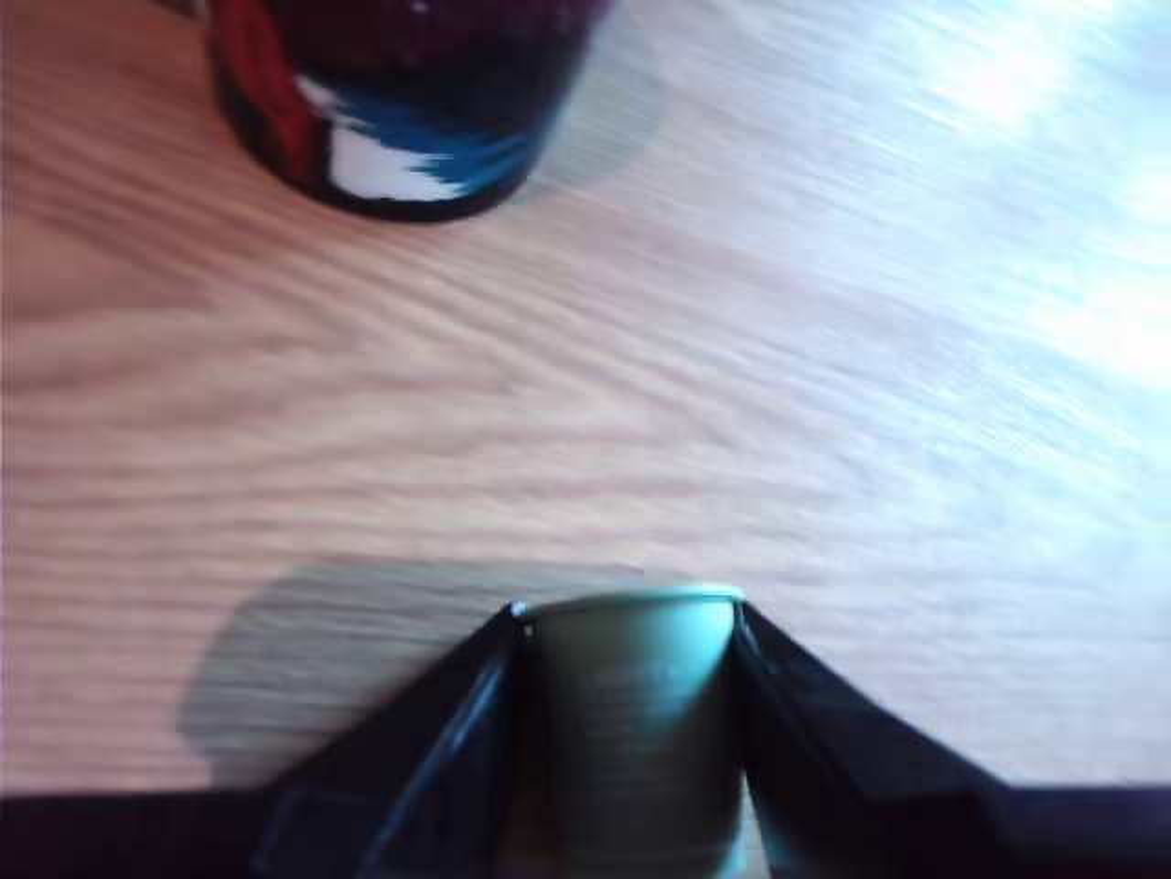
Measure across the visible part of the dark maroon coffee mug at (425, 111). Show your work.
Physical size ≈ 6.1 cm
Opposite edges: (224, 111), (558, 111)
Apparent size = 558 - 224 = 334 px
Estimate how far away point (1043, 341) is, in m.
0.212
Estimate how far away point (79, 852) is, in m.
0.055
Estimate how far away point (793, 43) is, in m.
0.236
